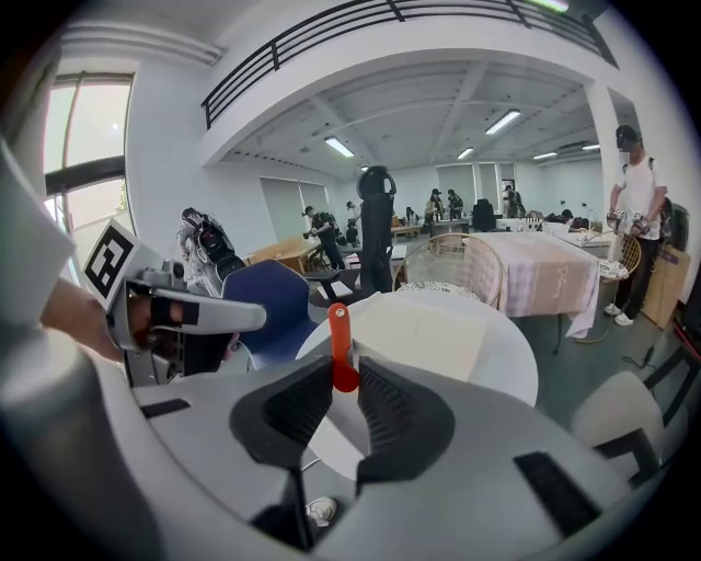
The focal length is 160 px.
When you look at this photo, can you tell me which of the two, the point at (473,178) or the red utility knife at (341,350), is positioned farther away from the camera that took it? Answer in a sentence.
Answer: Of the pair the point at (473,178) and the red utility knife at (341,350), the one farther out is the point at (473,178).
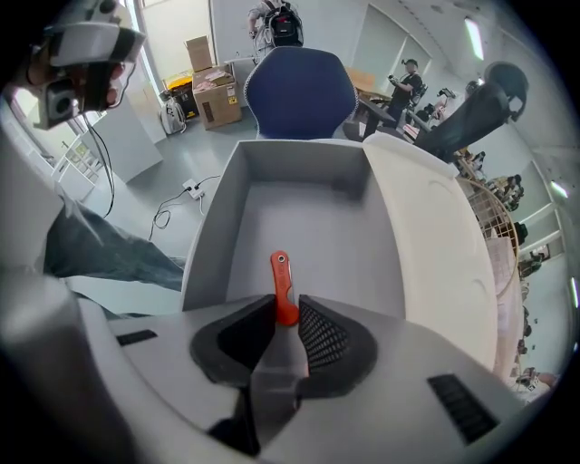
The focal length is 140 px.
When you look at this photo, can you tell me which of the two, the point at (341,173) or the open box at (217,236), is positioned farther away from the camera that took it? Answer in a sentence.
Answer: Of the pair the point at (341,173) and the open box at (217,236), the one farther out is the point at (341,173).
